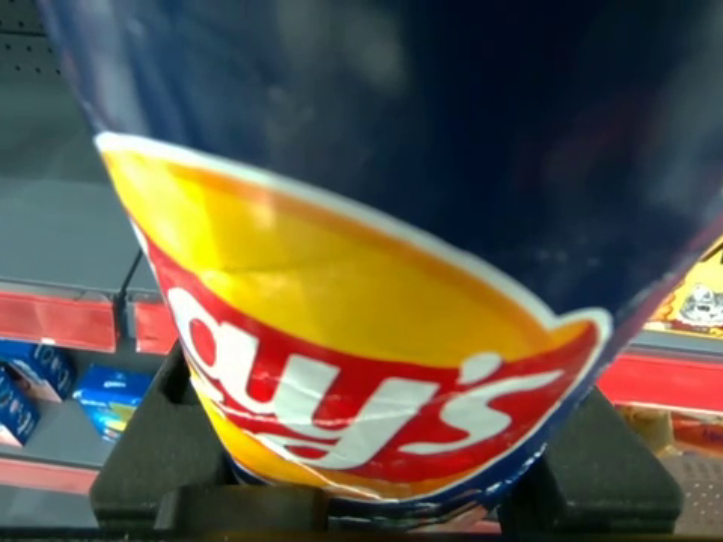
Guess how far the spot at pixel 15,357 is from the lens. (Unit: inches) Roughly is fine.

Approximately 24 inches.

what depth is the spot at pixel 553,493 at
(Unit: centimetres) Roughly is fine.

It's about 8 centimetres away.

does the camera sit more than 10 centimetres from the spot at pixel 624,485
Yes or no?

no

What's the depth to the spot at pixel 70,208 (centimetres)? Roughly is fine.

The camera is 40 centimetres from the spot at pixel 70,208.

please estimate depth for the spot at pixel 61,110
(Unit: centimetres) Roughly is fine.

I'd say 49 centimetres.

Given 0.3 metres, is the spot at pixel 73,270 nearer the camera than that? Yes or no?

no

